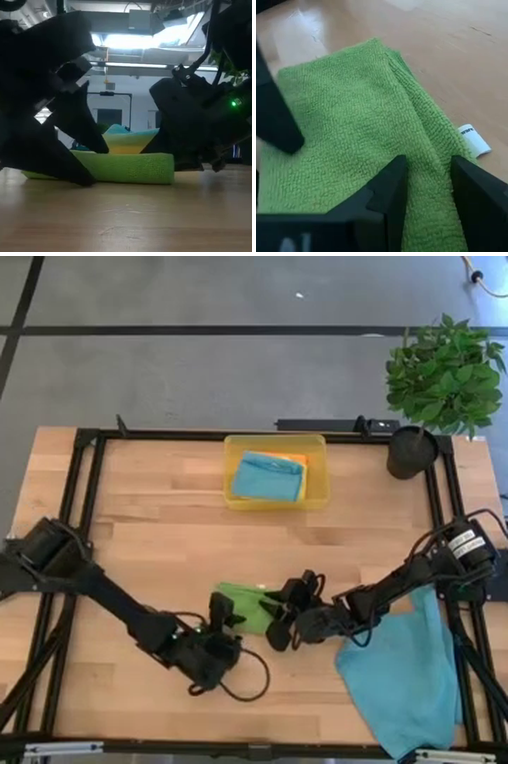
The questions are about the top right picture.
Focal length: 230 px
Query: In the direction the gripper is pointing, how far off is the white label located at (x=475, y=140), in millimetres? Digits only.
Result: 13
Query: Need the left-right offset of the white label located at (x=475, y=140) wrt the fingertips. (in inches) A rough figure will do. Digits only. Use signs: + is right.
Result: 1
